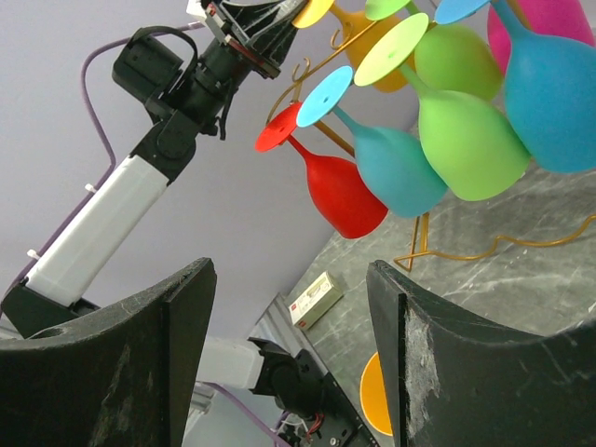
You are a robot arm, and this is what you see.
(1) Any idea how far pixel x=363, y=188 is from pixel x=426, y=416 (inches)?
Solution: Close to 14.9 in.
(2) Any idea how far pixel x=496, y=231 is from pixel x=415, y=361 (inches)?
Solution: Close to 20.1 in.
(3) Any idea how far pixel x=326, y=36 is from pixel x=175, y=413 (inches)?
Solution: Close to 29.8 in.
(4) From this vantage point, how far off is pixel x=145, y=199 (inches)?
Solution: I'd estimate 16.8 in.
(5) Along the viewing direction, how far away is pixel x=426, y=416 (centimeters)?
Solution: Somewhere near 7.8 cm.
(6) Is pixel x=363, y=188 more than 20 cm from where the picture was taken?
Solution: Yes.
